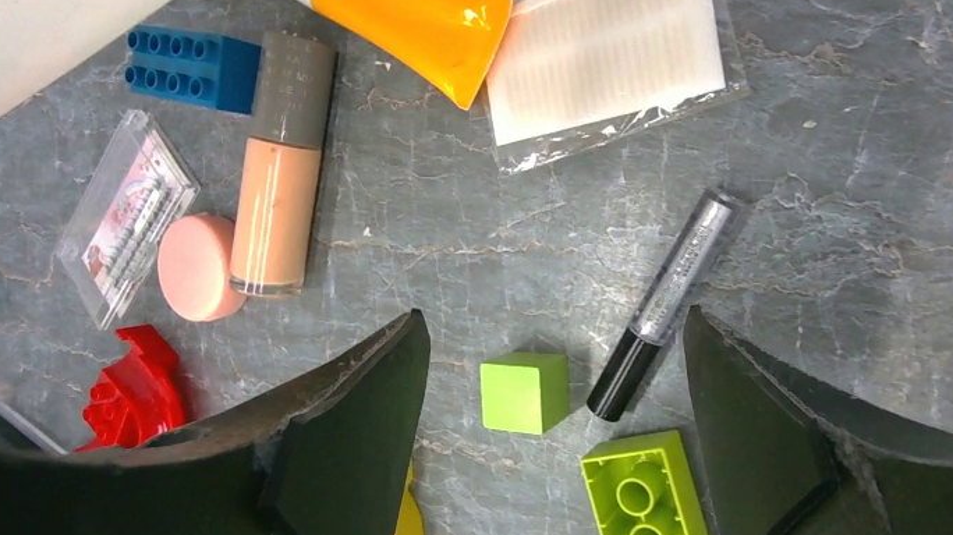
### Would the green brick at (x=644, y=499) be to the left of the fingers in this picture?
No.

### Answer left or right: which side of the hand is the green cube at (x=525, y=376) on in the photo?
Left.

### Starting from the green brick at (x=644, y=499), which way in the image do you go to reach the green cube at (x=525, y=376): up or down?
Up.

